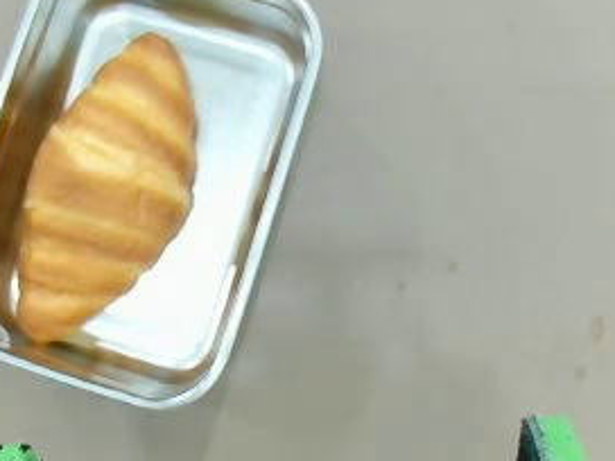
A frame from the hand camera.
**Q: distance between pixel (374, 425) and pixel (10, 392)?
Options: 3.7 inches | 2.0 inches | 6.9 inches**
6.9 inches

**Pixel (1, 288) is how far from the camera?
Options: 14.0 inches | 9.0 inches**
14.0 inches

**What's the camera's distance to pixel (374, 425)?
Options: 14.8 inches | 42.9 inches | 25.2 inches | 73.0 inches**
14.8 inches

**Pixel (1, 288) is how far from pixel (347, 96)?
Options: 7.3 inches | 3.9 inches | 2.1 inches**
7.3 inches

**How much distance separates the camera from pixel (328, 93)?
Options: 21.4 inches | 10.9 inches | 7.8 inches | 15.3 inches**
15.3 inches

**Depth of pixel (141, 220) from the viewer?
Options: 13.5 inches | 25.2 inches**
13.5 inches

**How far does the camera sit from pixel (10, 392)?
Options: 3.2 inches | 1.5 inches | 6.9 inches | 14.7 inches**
14.7 inches

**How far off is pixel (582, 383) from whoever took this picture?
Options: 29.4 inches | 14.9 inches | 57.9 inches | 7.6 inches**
14.9 inches

